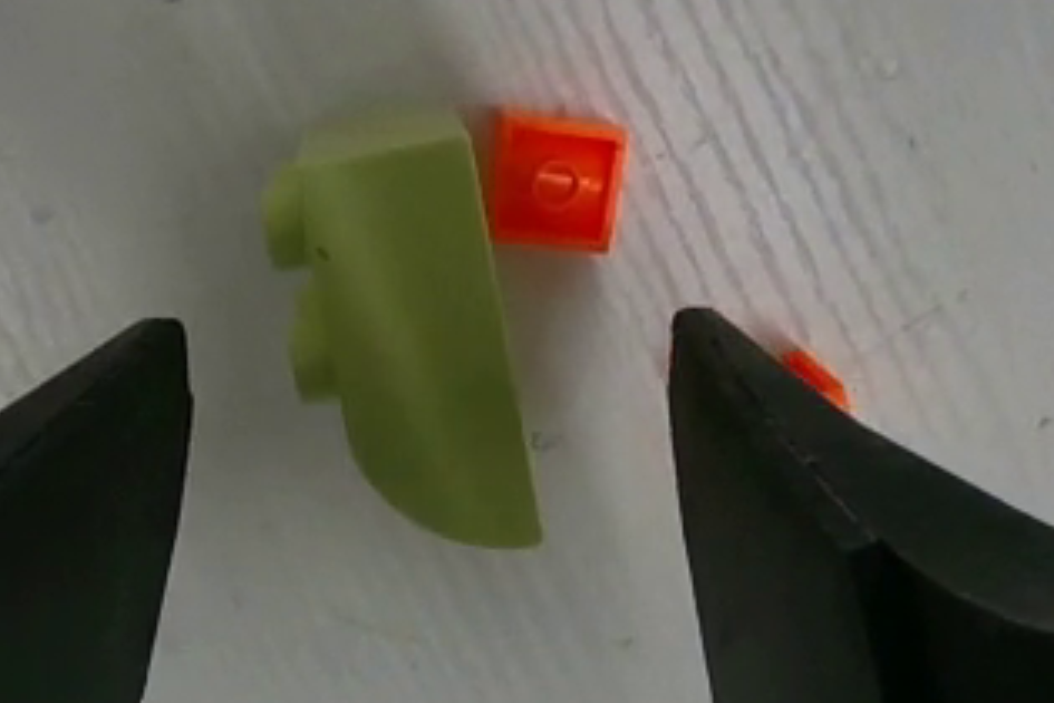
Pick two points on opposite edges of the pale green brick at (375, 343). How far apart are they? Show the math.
True size ≈ 2.5 cm
Edge pixels: (291, 359), (502, 321)
Size in pixels = √((502 − 291)² + (359 − 321)²) = 214 px
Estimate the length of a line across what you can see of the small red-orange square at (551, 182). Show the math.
True size ≈ 1.6 cm
Edge pixels: (544, 245), (559, 116)
Size in pixels = √((559 − 544)² + (245 − 116)²) = 130 px
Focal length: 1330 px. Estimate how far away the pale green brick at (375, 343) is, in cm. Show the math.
Distance = focal length × true size / size in pixels = 1330 × 2.5 / 214 = 15.5 cm
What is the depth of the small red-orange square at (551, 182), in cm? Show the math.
Distance = focal length × true size / size in pixels = 1330 × 1.6 / 130 = 16.4 cm
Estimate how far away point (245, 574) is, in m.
0.178
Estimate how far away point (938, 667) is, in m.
0.064
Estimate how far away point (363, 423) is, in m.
0.143
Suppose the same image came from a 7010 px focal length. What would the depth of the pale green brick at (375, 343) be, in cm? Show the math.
Distance = focal length × true size / size in pixels = 7010 × 2.5 / 214 = 81.9 cm
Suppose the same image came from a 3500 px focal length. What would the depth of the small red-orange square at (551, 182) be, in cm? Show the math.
Distance = focal length × true size / size in pixels = 3500 × 1.6 / 130 = 43.1 cm
